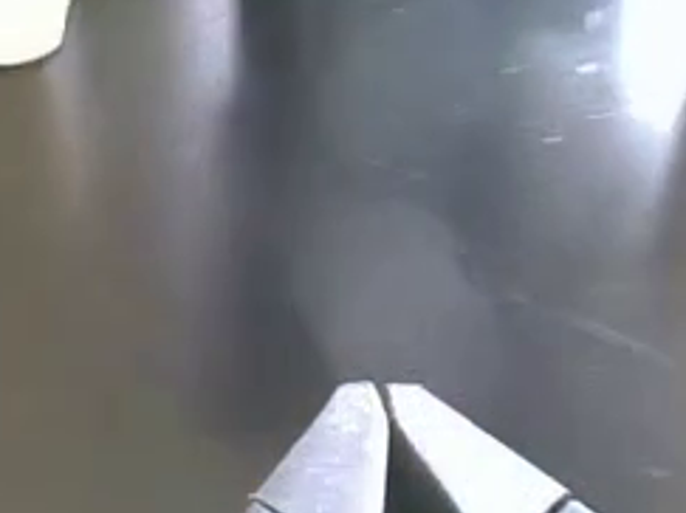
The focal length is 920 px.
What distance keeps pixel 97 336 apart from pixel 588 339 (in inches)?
6.68

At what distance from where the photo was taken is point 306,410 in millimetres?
292

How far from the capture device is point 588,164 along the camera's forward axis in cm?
40.9

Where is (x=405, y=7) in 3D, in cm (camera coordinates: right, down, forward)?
(3.4, -14.0, 52.0)

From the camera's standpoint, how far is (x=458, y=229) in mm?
367

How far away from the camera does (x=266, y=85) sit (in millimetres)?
443

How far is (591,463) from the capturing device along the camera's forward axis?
0.932 ft

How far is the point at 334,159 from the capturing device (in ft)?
1.306

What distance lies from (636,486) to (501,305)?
0.270 ft

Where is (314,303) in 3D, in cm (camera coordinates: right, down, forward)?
(-1.0, 1.7, 32.8)

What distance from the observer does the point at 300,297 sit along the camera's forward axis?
330mm

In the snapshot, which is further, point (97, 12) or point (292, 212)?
point (97, 12)

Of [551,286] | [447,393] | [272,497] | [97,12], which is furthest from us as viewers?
[97,12]

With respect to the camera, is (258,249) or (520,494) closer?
(520,494)

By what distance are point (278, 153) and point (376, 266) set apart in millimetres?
82

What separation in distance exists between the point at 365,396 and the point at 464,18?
440 mm

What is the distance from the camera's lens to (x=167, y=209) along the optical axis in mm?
364

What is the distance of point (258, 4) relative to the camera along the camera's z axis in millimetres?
512

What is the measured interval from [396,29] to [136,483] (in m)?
0.311

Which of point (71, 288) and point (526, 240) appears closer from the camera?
point (71, 288)

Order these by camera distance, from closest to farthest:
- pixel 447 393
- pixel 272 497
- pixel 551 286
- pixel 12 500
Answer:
pixel 272 497 < pixel 12 500 < pixel 447 393 < pixel 551 286

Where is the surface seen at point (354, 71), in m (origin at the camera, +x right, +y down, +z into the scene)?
(0.005, -0.091, 0.459)

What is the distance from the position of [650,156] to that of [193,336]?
0.227m
